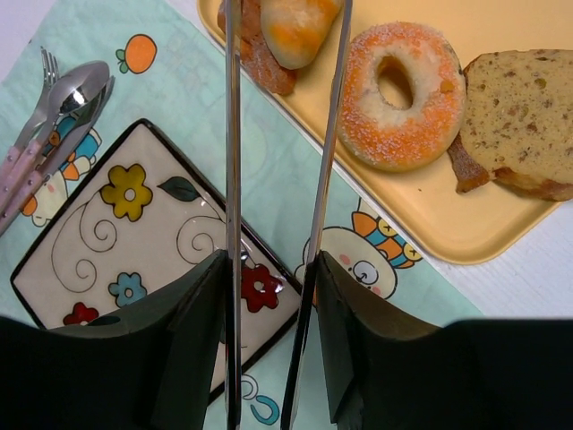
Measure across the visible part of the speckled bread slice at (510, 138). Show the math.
Actual size ≈ 8.3 cm
Edge pixels: (510, 51), (510, 187)
Size in pixels = 187 - 51 = 136 px
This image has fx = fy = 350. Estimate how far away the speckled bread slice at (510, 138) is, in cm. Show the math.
Depth = focal length × actual size / size in pixels = 350 × 8.3 / 136 = 21.4 cm
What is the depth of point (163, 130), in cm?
30.2
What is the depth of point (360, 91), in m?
0.223
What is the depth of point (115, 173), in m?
0.301
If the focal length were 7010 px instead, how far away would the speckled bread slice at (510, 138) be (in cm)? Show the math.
Depth = focal length × actual size / size in pixels = 7010 × 8.3 / 136 = 427.8 cm
